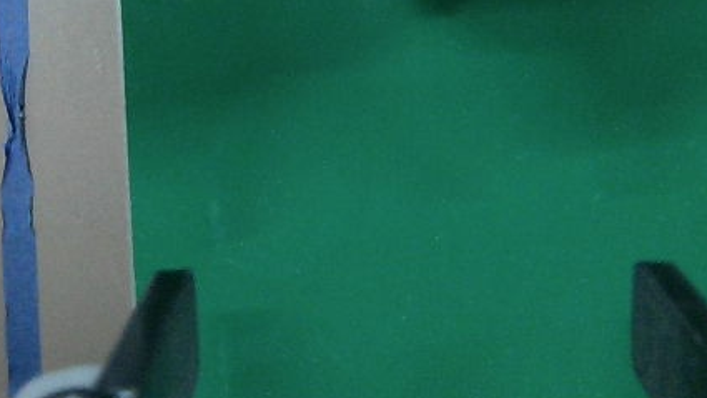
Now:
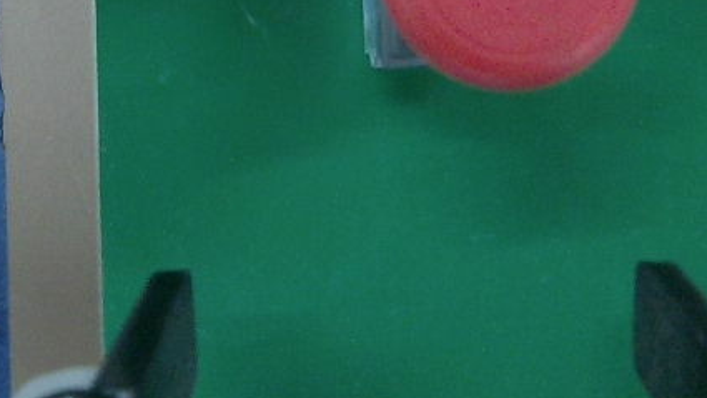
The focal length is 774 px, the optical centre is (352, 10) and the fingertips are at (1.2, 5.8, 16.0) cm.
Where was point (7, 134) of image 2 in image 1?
[37, 218]
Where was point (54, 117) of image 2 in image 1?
[84, 198]
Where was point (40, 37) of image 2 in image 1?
[69, 116]
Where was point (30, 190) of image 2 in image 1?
[62, 276]
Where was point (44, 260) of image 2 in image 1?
[77, 345]
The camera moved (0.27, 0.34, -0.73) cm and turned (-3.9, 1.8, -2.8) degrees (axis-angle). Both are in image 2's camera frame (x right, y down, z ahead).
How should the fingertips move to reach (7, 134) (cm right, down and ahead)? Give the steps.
Match in image 1: (37, 218)
Lens distortion: small
Corrected for the turn = (37, 218) rotated by (3.9, -1.8, 2.8) degrees = (5, 149)
Disparity in y = 149 - 134 = 15 px
Pixels from centre = 149 - 10 = 139 px
Depth = (focal length · move down - pixels from centre · move ahead) / disparity = (774 · 0.34 - 139 · (-0.73)) / 15 = (263.16 - (-101.47)) / 15 = 364.63 / 15 = 24.3 cm
Right of the camera = (x - centre x) · depth / focal length = (7 - 352) · 24.3 / 774 = -10.8 cm
Down from the camera = (y - centre y) · depth / focal length = (134 - 10) · 24.3 / 774 = 3.9 cm
Offset = (right, down, depth) - fingertips = (-10.8, 3.9, 24.3) - (1.2, 5.8, 16.0) = (-12.0, -1.9, 8.3) cm
Would the fingertips close on that exact spot? no
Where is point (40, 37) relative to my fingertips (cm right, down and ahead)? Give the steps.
Match in image 1: (69, 116)
Lens distortion: small
Corrected for the turn = (69, 116) rotated by (3.9, -1.8, 2.8) degrees = (39, 49)
Disparity in y = 49 - 37 = 12 px
Pixels from centre = 49 - 10 = 39 px
Depth = (focal length · move down - pixels from centre · move ahead) / disparity = (774 · 0.34 - 39 · (-0.73)) / 12 = (263.16 - (-28.47)) / 12 = 291.63 / 12 = 24.3 cm
Right of the camera = (x - centre x) · depth / focal length = (40 - 352) · 24.3 / 774 = -9.8 cm
Down from the camera = (y - centre y) · depth / focal length = (37 - 10) · 24.3 / 774 = 0.8 cm
Offset = (right, down, depth) - fingertips = (-9.8, 0.8, 24.3) - (1.2, 5.8, 16.0) = (-11.0, -5.0, 8.3) cm
Would the fingertips close on that exact spot? no
